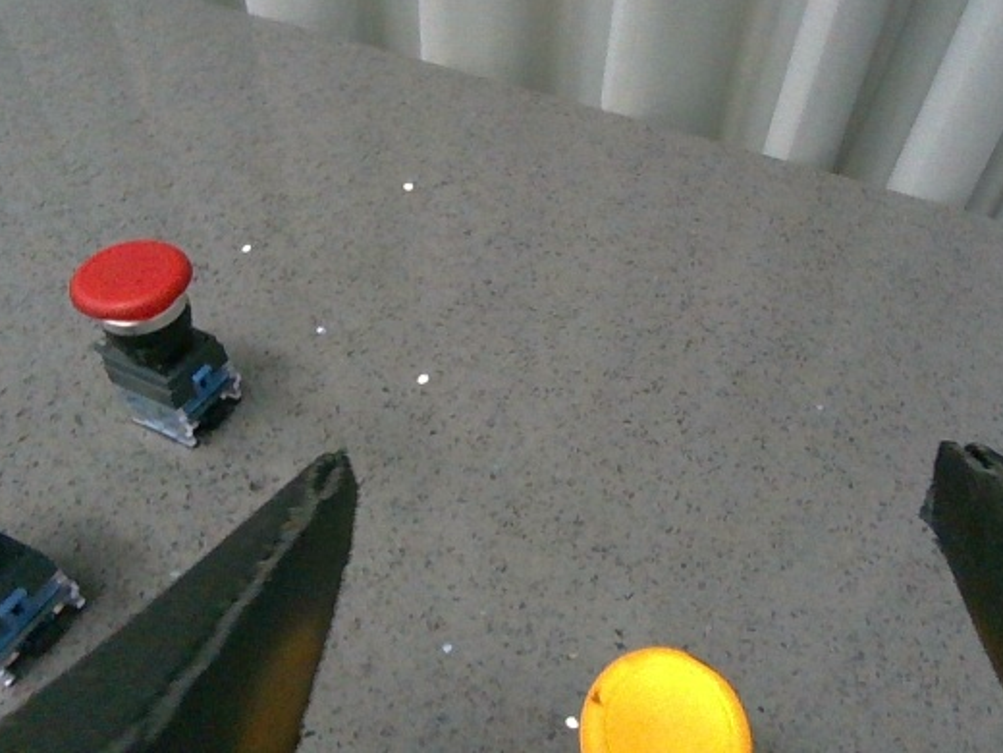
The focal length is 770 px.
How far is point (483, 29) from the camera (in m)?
0.56
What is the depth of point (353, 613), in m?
0.26
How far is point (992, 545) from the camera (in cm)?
8.7
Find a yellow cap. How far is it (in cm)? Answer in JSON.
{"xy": [666, 705], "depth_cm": 17.5}
